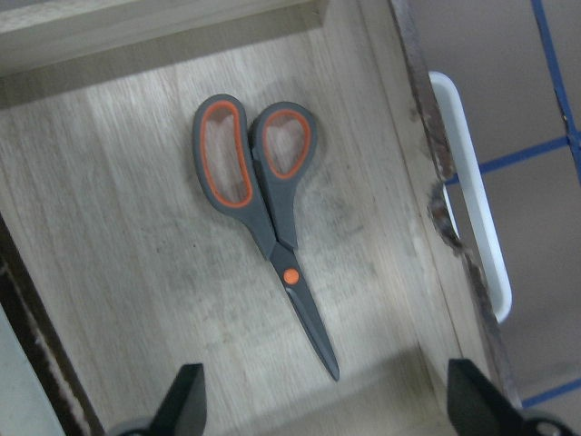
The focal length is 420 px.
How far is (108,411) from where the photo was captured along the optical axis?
0.255 meters

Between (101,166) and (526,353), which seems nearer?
(101,166)

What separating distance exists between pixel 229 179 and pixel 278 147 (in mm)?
37

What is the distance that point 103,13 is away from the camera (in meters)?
0.202

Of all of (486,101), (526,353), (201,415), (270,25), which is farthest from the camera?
(526,353)

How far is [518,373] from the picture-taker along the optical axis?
0.418 m

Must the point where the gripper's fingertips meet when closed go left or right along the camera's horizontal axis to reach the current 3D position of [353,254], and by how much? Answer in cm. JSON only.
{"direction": "right", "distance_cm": 2.9}

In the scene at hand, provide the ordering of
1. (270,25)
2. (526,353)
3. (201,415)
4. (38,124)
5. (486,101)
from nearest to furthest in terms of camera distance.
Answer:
(201,415)
(38,124)
(270,25)
(486,101)
(526,353)

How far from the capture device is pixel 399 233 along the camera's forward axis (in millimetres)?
265

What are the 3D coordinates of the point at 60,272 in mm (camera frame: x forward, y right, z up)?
(244, -134, -30)

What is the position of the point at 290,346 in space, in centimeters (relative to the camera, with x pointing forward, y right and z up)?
(27.7, -0.1, -8.3)

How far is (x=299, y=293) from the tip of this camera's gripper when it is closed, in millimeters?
114

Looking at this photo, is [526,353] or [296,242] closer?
[296,242]

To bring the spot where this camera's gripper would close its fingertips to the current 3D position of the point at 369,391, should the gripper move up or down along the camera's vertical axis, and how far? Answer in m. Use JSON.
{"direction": "down", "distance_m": 0.061}

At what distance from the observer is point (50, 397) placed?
0.628 ft

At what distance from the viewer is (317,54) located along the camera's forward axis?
27.1cm

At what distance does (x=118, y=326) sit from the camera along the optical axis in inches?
9.93

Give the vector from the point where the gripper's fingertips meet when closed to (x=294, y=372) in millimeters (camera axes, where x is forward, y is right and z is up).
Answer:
(118, -10, -43)

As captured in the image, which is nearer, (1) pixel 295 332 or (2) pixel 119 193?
(2) pixel 119 193

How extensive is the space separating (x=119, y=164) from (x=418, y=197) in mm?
177

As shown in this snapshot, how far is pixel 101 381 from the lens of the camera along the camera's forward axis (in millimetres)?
253

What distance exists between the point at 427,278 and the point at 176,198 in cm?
16.4

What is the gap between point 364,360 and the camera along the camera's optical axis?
288 mm

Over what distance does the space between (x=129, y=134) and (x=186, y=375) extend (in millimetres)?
162

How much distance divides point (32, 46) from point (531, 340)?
0.469 metres

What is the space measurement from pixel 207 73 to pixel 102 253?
12.5 cm

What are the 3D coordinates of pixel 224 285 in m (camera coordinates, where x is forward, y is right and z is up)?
(0.265, -0.042, -0.041)
